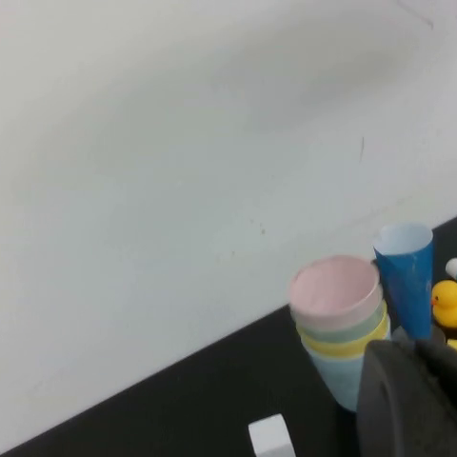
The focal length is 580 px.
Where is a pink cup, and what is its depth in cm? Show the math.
Pixel: (334, 292)
Edge pixels: (291, 303), (378, 284)
Size in the image = √((378 - 291)² + (303 - 284)²) = 89 px
Real size ≈ 7.6 cm
Distance = focal length × real size / size in the image = 580 × 7.6 / 89 = 49.5 cm
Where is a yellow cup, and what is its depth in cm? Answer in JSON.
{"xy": [353, 347], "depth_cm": 50.0}
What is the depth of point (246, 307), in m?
0.728
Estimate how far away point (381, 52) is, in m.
0.666
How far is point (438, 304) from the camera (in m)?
0.626
